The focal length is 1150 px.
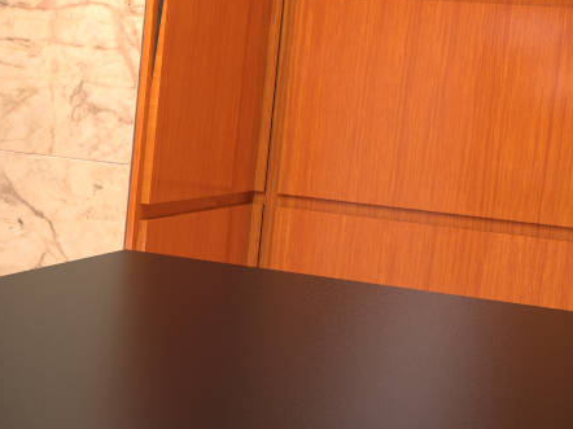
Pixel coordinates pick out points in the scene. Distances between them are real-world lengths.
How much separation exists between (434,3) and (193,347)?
10.5 feet

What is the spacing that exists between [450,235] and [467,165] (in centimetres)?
26

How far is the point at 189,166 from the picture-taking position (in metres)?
3.62

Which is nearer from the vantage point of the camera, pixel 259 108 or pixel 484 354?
pixel 484 354

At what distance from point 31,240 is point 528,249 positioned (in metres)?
1.76

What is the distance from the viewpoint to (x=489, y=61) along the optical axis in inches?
161

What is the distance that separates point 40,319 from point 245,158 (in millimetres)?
3031

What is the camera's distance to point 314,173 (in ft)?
14.1

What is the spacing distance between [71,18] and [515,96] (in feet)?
5.35

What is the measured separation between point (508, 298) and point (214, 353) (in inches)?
124

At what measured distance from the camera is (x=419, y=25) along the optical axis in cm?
415

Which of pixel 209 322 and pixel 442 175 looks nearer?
pixel 209 322

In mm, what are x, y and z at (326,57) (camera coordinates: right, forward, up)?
(144, 4247, 578)

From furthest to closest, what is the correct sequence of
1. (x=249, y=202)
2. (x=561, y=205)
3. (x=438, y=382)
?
1. (x=249, y=202)
2. (x=561, y=205)
3. (x=438, y=382)

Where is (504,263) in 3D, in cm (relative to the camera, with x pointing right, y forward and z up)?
(77, 412, -17)

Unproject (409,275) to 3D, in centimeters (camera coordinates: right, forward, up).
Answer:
(44, 422, -22)

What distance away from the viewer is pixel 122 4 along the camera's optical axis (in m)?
3.25

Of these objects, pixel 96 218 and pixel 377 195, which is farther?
pixel 377 195

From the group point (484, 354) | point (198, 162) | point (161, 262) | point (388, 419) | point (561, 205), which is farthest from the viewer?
point (561, 205)

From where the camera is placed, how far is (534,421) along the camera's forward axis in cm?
98

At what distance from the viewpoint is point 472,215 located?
13.6 feet

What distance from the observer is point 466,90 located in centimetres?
412

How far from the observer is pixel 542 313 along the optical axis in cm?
159
